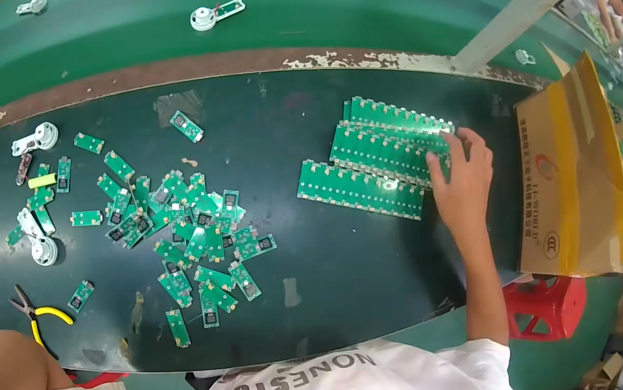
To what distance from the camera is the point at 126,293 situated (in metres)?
0.31

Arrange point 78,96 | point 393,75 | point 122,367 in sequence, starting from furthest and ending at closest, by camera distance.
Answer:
point 393,75
point 78,96
point 122,367

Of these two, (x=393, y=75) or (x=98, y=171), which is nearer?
(x=98, y=171)

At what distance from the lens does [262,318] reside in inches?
13.69

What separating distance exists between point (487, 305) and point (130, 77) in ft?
1.97

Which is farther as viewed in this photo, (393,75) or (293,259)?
(393,75)

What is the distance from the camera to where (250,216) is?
0.36 metres

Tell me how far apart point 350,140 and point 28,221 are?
47.5 centimetres

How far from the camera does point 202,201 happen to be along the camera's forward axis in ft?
1.14

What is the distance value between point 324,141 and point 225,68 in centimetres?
17.4

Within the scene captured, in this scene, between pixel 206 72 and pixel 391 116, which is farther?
pixel 391 116

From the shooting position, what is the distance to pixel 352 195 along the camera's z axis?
0.40m

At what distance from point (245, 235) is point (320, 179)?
4.69 inches

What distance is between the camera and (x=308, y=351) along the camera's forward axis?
1.157ft

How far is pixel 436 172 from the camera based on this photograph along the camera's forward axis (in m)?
0.37

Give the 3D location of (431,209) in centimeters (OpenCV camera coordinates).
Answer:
(18.1, 2.1, 42.2)

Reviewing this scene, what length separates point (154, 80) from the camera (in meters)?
0.36

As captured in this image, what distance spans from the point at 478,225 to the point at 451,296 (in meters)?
0.14

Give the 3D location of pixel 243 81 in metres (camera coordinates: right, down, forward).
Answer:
(-0.091, -0.160, 0.388)

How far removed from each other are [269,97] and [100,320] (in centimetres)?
38.7

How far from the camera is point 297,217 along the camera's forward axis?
14.86 inches

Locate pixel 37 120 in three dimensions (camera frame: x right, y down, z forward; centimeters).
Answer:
(-42.0, -11.8, 30.3)

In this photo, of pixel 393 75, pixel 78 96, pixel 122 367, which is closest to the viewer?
pixel 122 367
